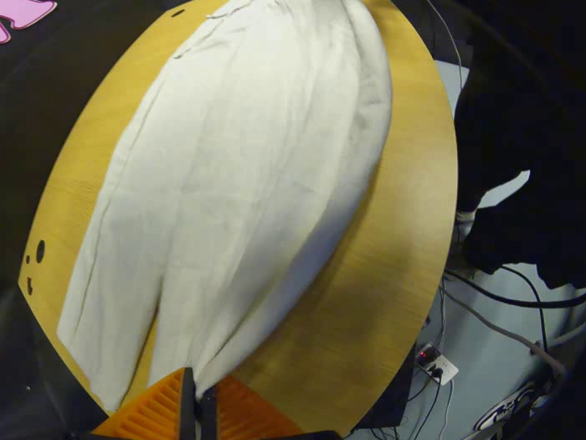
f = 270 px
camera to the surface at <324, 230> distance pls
17.7 cm
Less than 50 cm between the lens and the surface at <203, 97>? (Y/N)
Y
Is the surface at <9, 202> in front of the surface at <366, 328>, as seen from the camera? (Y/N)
N
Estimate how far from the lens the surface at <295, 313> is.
18.5 cm
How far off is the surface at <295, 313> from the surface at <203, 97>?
29.8 cm
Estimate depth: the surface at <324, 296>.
18.3 cm
